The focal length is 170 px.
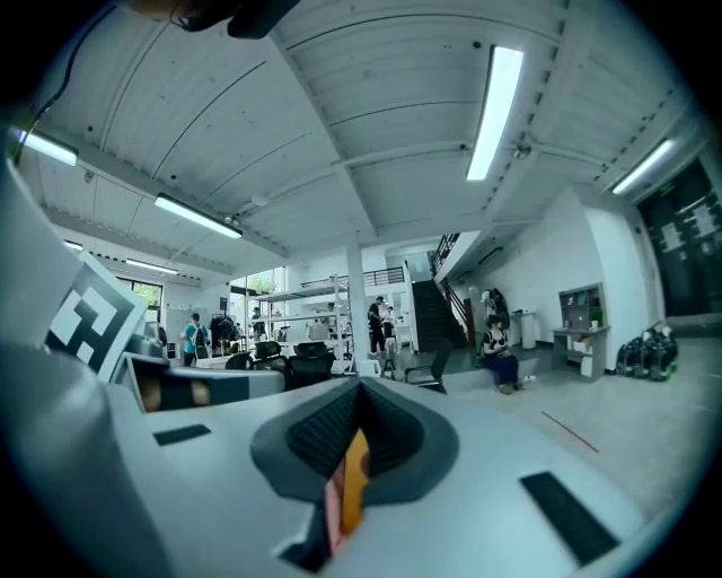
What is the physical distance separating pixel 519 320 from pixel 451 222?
2586 millimetres

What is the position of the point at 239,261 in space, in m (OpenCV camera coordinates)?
(-2.911, -0.750, 3.482)

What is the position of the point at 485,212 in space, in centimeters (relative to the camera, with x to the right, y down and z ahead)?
(206.6, -135.3, 235.2)

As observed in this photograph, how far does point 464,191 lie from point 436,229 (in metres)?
0.769

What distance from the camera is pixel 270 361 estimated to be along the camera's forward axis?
1601mm

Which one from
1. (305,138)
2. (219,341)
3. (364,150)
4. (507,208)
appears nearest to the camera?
(305,138)

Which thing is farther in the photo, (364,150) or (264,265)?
(264,265)

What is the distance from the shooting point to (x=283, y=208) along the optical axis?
210.6 centimetres

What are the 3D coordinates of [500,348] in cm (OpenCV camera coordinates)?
(209.6, 84.3, 212.2)

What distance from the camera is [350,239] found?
294.9cm

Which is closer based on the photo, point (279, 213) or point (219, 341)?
point (279, 213)

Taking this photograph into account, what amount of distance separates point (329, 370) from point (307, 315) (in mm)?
958

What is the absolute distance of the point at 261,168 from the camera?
4.580ft

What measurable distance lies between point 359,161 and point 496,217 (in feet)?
7.960

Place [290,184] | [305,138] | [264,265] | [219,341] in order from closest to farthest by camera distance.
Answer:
[305,138] → [290,184] → [264,265] → [219,341]

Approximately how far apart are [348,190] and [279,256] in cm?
216.9

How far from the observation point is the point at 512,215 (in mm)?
2237

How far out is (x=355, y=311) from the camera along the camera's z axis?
2.744 metres

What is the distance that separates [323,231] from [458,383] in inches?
133.10

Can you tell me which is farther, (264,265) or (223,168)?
(264,265)

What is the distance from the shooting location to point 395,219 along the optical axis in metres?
2.667

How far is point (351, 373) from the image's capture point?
239.7cm

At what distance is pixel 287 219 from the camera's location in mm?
2372
